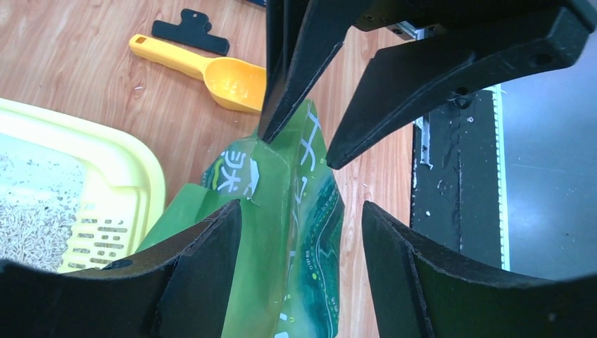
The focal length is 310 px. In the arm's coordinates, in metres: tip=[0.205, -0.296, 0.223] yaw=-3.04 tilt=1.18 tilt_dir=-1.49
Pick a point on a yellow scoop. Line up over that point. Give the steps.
Yellow scoop: pixel (233, 77)
Where the gripper would land: (298, 215)
Gap right in the image ≈ -0.073 m
Gap up in the image ≈ 0.189 m
Image right, in the arm's axes = (cos(yaw), sin(yaw)) = (cos(-3.04), sin(-3.04)) = (-0.995, -0.101)
Image up, in the arm's axes = (-sin(yaw), cos(yaw)) = (0.101, -0.995)
Move = gap right × image right + gap up × image up = -0.073 × (-0.995, -0.101) + 0.189 × (0.101, -0.995) = (0.092, -0.181) m
New position = tip + move = (0.205, -0.296) + (0.092, -0.181) = (0.297, -0.477) m
Length of the move = √(0.092² + (-0.181)²) = 0.203 m
Lined up already (within 0.02 m)? 0.203 ≥ 0.02, so no
